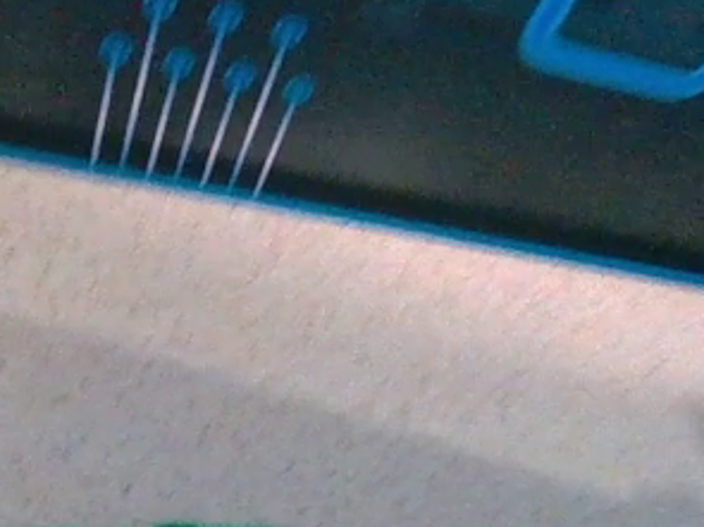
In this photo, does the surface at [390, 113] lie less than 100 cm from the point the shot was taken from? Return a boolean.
true

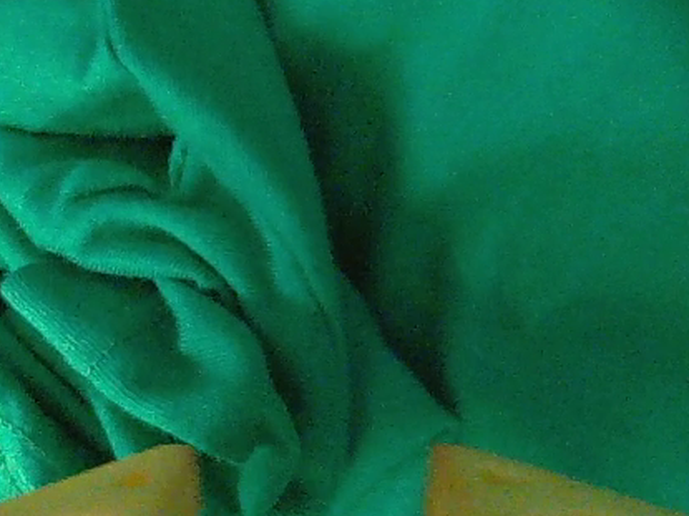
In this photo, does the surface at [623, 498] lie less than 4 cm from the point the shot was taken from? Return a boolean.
false

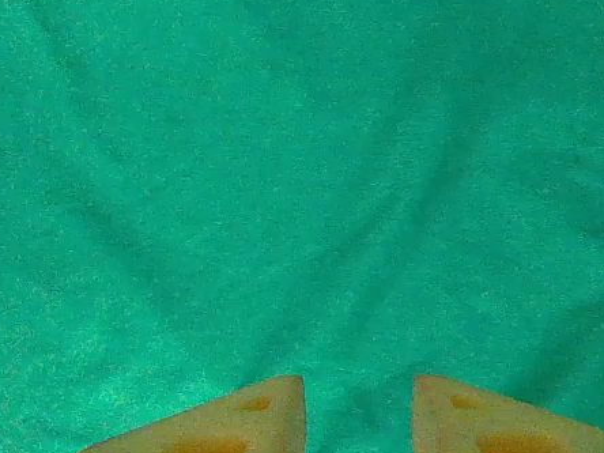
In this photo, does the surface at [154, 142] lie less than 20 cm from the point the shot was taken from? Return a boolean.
false

